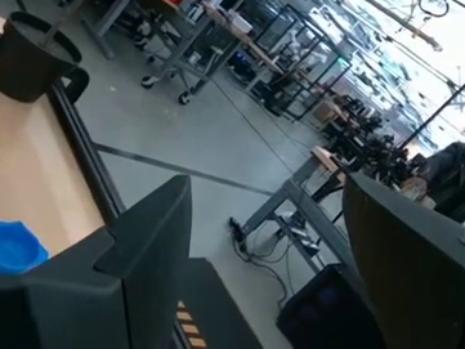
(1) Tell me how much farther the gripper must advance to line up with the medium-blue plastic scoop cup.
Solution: About 22.5 cm.
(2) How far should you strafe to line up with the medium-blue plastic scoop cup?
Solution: 21.4 cm to the left, roughly.
